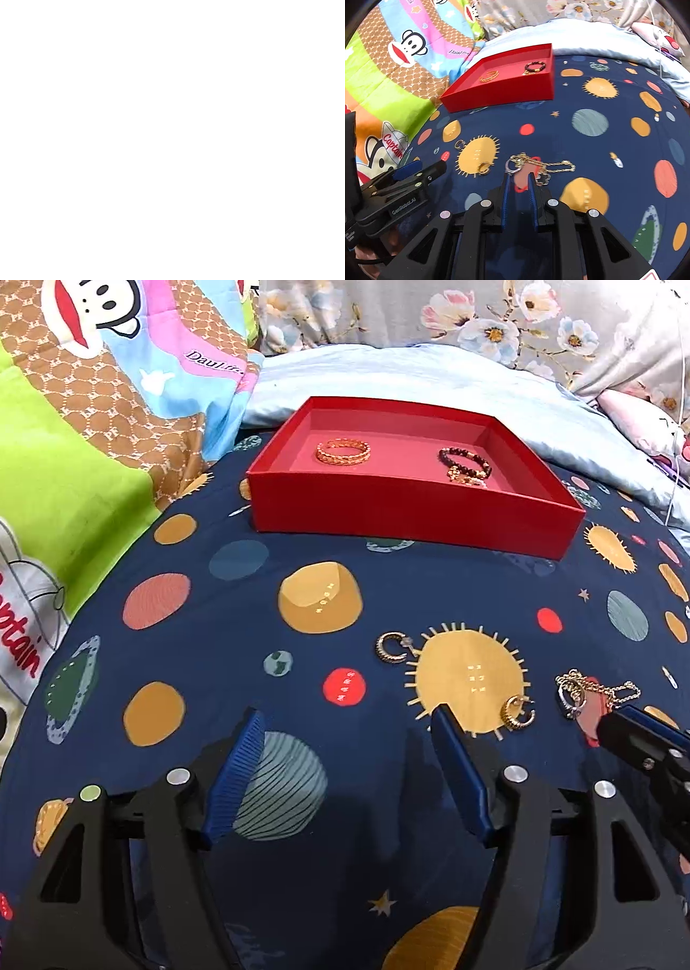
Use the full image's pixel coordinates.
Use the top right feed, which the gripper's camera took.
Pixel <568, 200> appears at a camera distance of 11.2 cm.
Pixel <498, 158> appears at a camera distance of 16.7 cm.
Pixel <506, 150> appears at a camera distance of 17.1 cm.
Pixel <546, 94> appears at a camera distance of 19.8 cm.
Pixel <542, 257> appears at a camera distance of 8.6 cm.
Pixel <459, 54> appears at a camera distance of 46.8 cm.
